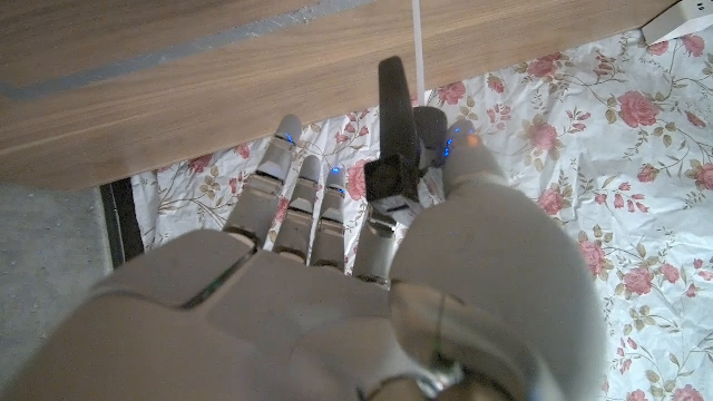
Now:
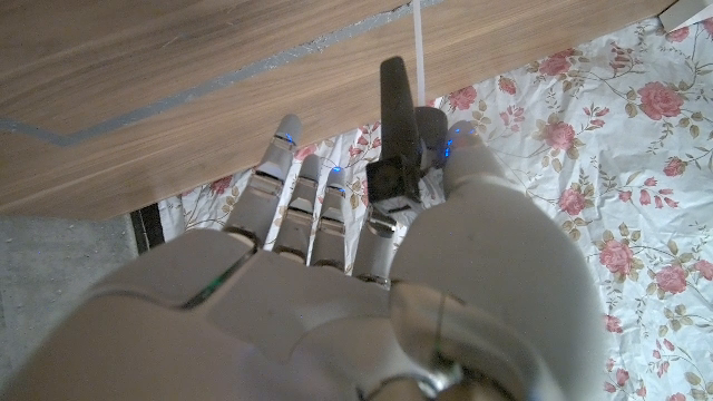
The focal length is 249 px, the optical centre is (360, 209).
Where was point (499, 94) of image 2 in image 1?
[487, 91]
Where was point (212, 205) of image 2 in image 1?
[189, 184]
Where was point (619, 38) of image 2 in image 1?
[604, 47]
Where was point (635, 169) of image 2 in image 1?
[611, 173]
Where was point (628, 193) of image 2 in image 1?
[604, 196]
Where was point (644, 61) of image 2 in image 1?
[625, 71]
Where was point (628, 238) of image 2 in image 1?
[601, 240]
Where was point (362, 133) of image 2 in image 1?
[350, 120]
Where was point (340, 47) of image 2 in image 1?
[327, 21]
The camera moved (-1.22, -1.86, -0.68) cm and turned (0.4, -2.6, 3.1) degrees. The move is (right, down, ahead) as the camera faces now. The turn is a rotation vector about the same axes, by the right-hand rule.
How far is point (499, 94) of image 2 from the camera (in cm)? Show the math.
Match in image 1: (487, 91)
Lens distortion: small, but non-square pixels can throw off triangulation
Depth by eye ≈ 54.6 cm
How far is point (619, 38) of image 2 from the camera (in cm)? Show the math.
Match in image 1: (604, 47)
Lens distortion: small, but non-square pixels can throw off triangulation
Depth by eye ≈ 56.0 cm
